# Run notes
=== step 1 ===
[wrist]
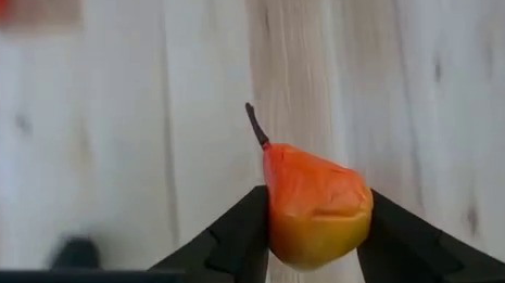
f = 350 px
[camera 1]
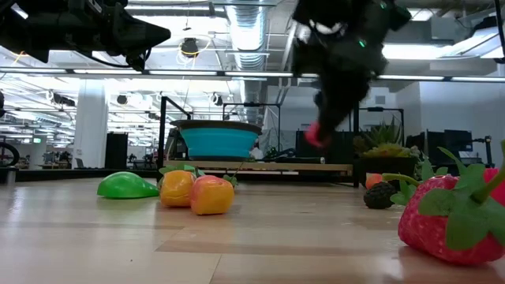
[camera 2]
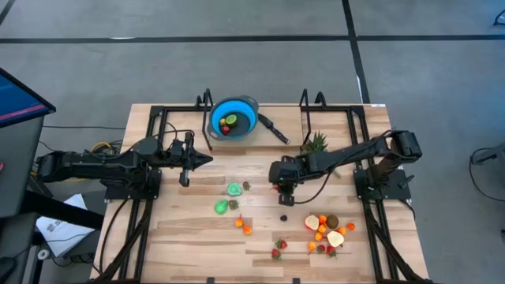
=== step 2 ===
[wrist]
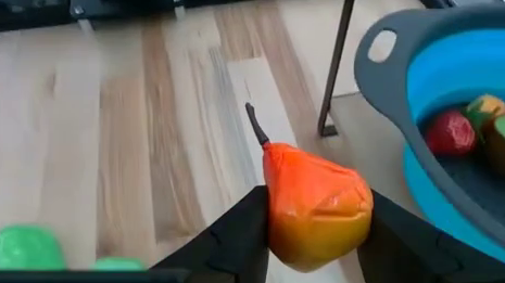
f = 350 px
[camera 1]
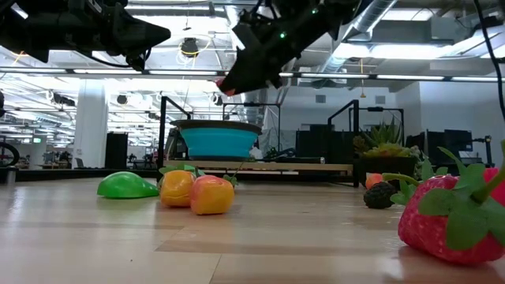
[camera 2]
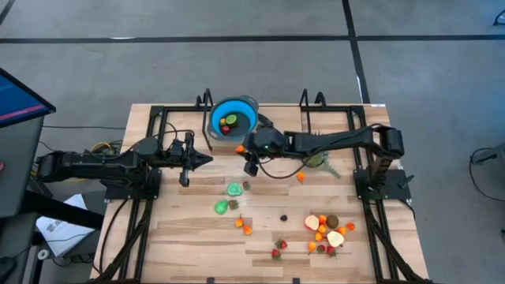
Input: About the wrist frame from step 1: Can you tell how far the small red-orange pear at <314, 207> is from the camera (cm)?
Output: 8.2 centimeters
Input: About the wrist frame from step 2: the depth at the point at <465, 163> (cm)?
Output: 24.4 centimeters
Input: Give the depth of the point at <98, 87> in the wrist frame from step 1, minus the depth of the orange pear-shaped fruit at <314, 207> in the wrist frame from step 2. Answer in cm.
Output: 10.9 centimeters
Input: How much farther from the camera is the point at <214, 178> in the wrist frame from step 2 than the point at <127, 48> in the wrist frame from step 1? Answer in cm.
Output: 11.7 centimeters
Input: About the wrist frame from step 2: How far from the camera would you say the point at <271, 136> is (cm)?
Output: 33.1 centimeters
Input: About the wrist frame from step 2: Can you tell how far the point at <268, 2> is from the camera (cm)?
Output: 45.0 centimeters
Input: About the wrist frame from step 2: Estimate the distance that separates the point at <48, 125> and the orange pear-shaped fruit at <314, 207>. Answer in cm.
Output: 33.5 centimeters
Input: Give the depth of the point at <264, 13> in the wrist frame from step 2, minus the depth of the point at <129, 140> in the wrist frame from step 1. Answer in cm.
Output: 25.1 centimeters
